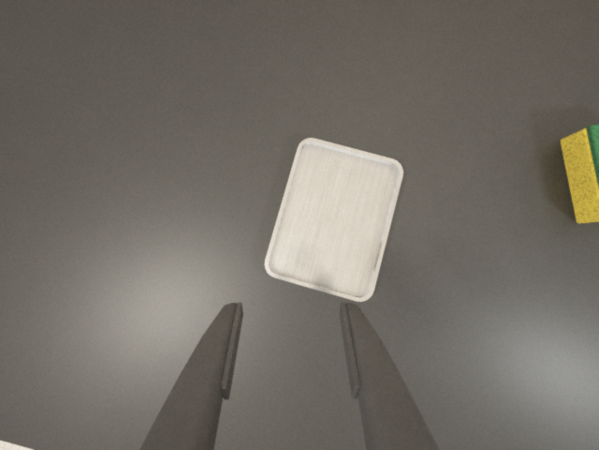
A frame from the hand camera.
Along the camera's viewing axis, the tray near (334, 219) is 32.1 cm out.
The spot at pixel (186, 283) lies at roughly 31.9 cm from the camera.
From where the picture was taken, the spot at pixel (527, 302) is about 31.1 cm away.
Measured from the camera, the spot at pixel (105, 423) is 30.6 cm away.
